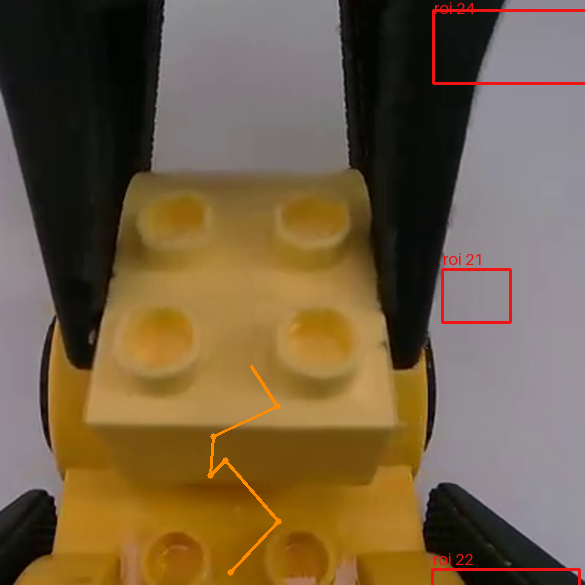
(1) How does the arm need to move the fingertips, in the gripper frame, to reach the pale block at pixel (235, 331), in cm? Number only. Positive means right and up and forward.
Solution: -0.1, 3.9, -0.7
